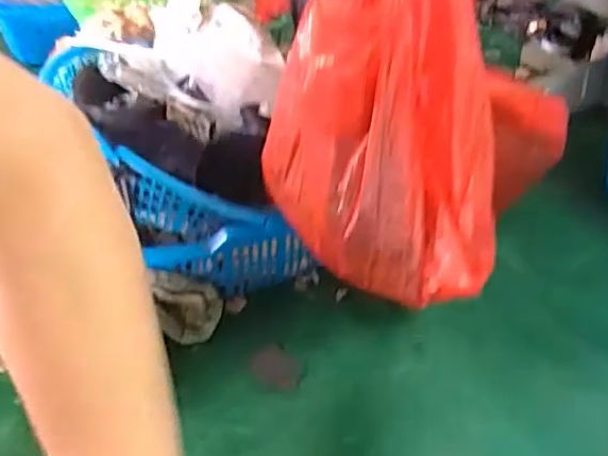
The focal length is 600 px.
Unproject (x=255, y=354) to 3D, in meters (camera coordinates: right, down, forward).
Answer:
(-0.073, 0.197, 0.985)

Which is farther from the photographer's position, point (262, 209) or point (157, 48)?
point (157, 48)

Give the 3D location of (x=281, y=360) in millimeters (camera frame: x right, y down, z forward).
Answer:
(-33, 206, 980)

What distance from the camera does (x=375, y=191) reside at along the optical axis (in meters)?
0.708

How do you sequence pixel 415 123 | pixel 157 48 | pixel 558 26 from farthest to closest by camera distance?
pixel 558 26 > pixel 157 48 > pixel 415 123

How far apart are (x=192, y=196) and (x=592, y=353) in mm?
679

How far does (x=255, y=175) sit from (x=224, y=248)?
172 millimetres

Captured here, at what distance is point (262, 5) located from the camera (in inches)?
61.26

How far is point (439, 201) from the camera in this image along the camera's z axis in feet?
2.260

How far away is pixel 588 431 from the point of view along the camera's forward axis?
86.9 cm

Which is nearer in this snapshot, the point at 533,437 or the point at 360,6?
the point at 360,6

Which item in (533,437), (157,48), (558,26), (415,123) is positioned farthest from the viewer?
(558,26)

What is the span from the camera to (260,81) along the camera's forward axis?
1.059 m

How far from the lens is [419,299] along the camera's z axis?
28.38 inches

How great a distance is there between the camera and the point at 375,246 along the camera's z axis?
71.4 cm

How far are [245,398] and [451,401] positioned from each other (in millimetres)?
310

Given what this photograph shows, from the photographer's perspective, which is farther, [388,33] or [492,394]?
[492,394]

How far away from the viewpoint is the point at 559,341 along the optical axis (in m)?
0.975

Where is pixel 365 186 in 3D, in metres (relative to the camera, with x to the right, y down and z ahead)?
(0.074, -0.051, 0.709)

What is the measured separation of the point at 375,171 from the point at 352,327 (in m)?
0.404

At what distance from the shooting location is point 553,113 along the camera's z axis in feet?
2.762

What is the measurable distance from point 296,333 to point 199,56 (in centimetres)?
53.5

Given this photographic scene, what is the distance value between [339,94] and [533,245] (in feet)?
1.978
